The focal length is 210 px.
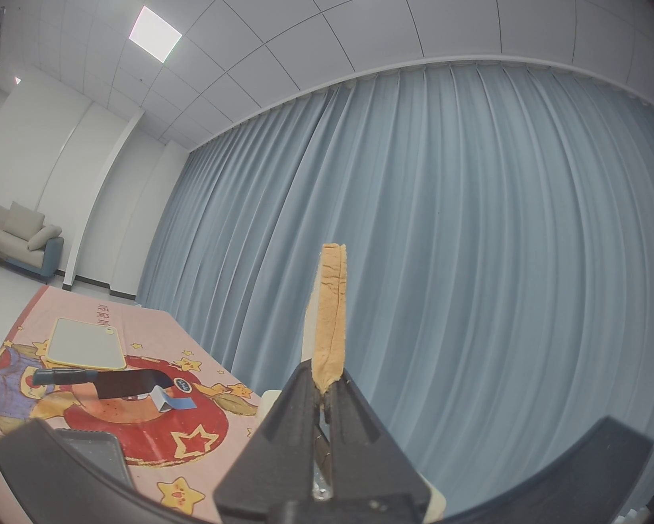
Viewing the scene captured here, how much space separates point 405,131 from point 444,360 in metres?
1.237

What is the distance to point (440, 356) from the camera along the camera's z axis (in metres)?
0.691

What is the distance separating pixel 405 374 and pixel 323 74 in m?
2.354

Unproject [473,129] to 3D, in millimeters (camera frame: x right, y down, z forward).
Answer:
(798, -712, 851)

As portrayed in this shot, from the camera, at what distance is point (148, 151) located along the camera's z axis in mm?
2674

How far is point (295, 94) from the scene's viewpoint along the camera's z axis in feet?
5.830

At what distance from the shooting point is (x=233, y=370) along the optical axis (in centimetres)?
110.1

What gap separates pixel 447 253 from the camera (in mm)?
808

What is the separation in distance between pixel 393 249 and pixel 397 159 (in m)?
0.536

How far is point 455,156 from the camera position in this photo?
0.884m

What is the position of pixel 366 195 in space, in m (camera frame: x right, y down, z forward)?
(0.214, -0.354, 1.068)

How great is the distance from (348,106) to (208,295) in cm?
184.2

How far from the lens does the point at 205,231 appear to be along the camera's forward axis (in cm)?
182.4

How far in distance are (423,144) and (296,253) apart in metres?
0.931

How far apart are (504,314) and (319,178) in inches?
46.93

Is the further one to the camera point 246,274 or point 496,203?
point 246,274

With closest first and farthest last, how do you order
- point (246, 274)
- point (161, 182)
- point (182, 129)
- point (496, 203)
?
point (496, 203) → point (246, 274) → point (182, 129) → point (161, 182)

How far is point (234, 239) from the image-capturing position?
1.509 metres

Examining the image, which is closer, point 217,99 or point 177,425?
point 177,425

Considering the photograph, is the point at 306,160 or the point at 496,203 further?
the point at 306,160

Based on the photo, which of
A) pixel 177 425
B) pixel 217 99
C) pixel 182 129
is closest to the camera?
pixel 177 425

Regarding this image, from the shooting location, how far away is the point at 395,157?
3.454 ft

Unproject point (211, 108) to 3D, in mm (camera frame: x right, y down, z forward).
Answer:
(-1523, -2013, 2090)
